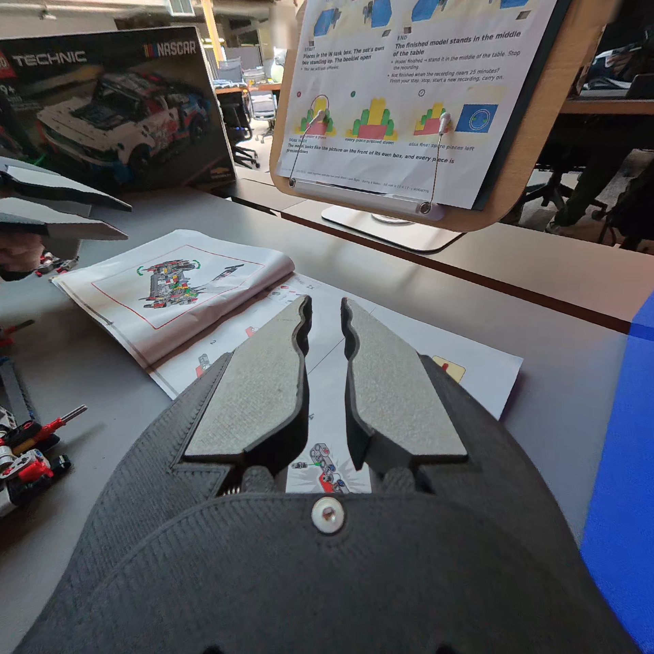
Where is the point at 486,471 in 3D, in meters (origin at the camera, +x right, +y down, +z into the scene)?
(0.036, 0.032, 0.061)

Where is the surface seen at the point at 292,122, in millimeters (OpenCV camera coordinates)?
(-48, -285, 383)

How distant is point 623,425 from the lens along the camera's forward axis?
0.16 m

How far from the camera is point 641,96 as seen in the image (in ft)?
3.14

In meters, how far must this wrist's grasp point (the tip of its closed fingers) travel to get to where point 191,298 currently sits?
0.19

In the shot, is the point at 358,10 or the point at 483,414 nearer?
the point at 483,414

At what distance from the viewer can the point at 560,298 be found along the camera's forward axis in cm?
28.1

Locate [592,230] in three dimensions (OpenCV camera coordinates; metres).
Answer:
(1.632, -0.591, 1.686)

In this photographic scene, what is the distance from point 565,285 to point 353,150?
0.938 feet

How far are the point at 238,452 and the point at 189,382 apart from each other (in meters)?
0.19

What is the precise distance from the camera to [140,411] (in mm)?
215

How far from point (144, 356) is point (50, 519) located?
115mm

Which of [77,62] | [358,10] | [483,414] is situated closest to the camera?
[483,414]

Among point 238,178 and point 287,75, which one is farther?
point 238,178

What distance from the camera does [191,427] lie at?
2.74 inches

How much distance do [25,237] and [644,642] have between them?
1.575ft

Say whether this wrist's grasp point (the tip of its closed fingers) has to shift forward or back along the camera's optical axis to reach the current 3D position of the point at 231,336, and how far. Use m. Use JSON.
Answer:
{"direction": "forward", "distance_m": 0.111}

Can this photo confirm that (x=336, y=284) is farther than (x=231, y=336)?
Yes

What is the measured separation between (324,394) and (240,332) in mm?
110

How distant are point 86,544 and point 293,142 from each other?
0.45 metres

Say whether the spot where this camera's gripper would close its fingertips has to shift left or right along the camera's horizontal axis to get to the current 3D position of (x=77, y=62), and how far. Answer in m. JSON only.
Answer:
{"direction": "left", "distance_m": 0.463}

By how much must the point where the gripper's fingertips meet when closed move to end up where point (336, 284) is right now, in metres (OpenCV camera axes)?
(0.011, -0.036, 0.172)

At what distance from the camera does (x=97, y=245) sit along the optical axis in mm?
454

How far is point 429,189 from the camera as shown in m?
0.29

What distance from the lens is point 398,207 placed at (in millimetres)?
301

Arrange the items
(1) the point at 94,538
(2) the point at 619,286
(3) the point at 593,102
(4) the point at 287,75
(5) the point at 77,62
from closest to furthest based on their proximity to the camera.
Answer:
(1) the point at 94,538 < (2) the point at 619,286 < (4) the point at 287,75 < (5) the point at 77,62 < (3) the point at 593,102

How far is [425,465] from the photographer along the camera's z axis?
0.06 m
